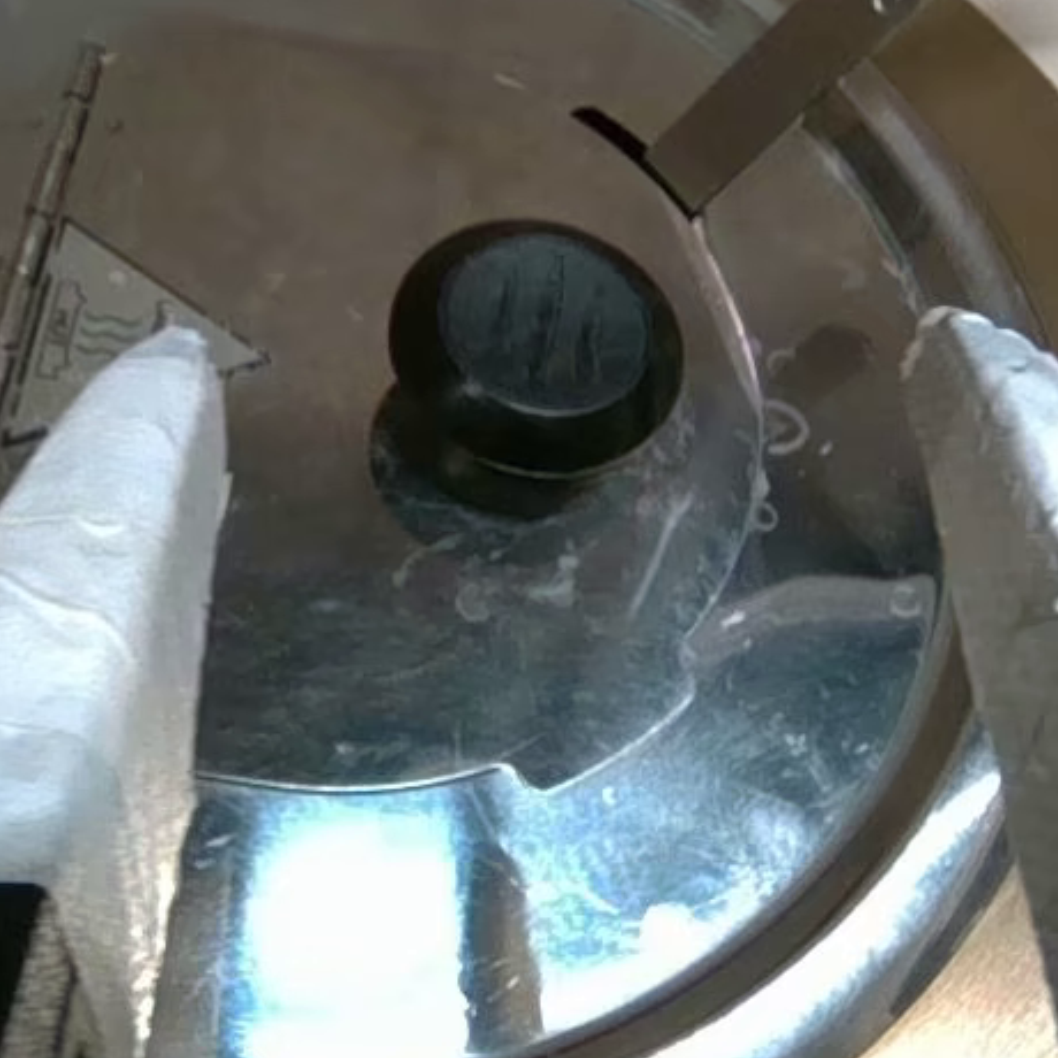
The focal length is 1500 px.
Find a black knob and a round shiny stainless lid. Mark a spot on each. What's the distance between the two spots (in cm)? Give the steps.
Black knob: at (534, 332), depth ≈ 21.7 cm
Round shiny stainless lid: at (594, 849), depth ≈ 20.1 cm
Offset across the image ≈ 7.1 cm
Depth offset = 21.7 - 20.1 = 1.6 cm
Straight-line distance = √(offset across the image² + depth offset²) = √(7.1² + 1.6²) = 7.3 cm
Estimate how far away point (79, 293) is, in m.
0.232
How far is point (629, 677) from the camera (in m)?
0.214
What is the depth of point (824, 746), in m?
0.213
